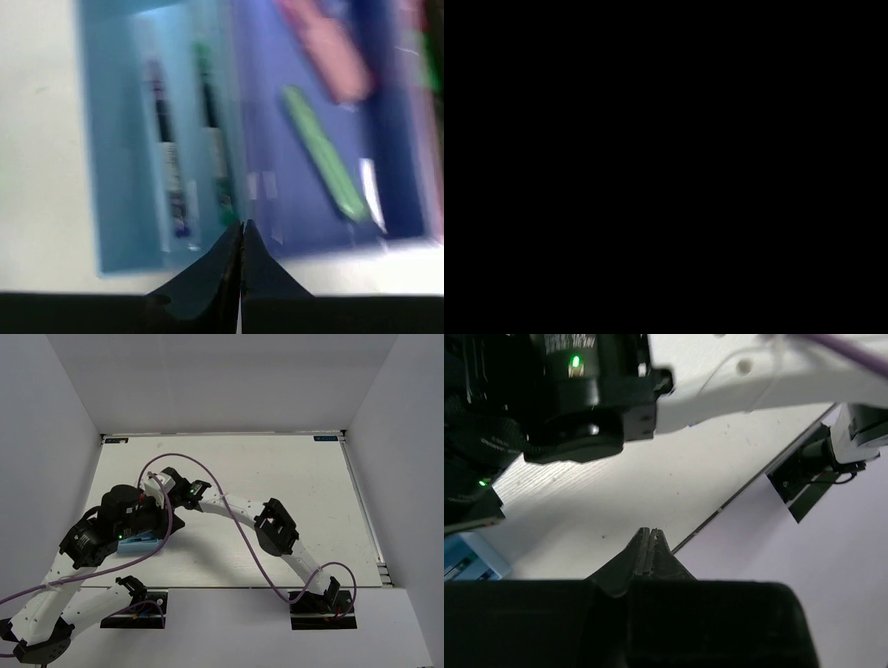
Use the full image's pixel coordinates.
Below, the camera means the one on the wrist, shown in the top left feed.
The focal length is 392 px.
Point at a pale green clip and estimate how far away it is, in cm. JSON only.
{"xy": [325, 155], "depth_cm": 20.9}
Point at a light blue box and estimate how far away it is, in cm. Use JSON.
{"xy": [103, 140], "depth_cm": 19.2}
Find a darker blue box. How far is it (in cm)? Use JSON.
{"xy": [269, 60], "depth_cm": 23.7}
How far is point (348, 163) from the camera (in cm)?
22.8
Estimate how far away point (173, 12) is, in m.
0.248
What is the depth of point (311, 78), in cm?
23.3
